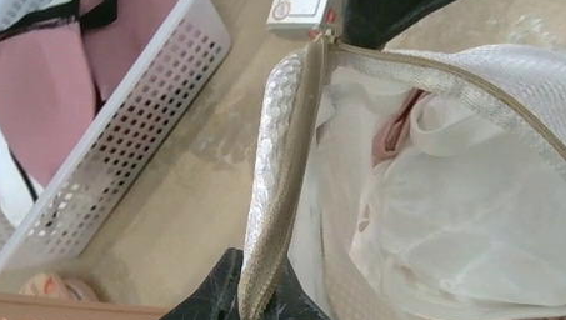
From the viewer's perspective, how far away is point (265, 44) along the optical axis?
50.2cm

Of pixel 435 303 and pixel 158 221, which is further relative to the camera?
pixel 158 221

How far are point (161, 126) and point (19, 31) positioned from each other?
0.143 m

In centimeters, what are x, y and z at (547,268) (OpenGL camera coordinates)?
(13.8, -5.6, -27.7)

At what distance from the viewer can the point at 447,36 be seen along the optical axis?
0.411 metres

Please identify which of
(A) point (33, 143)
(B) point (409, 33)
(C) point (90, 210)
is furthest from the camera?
(C) point (90, 210)

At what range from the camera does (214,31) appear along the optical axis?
18.80 inches

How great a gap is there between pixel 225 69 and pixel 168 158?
102 mm

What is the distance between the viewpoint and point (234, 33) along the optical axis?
20.72 inches

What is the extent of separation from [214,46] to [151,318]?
0.791 feet

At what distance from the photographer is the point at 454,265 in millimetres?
291

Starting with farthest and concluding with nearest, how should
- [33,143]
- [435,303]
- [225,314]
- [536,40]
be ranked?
[33,143]
[536,40]
[435,303]
[225,314]

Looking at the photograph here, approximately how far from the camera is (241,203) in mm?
463

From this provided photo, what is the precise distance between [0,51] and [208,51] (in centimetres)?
17.8

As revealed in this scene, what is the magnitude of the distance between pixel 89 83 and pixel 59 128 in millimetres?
54

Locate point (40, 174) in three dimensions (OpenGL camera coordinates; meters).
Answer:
(-0.208, -0.012, -0.461)

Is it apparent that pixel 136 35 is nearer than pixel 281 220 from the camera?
No

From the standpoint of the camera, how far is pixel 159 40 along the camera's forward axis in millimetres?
417

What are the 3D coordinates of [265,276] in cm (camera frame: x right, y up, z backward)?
(-0.3, -2.3, -10.5)

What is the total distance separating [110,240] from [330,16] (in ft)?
0.984

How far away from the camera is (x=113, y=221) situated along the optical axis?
0.536 metres

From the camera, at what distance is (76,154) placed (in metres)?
0.428

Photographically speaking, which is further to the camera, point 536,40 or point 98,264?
point 98,264
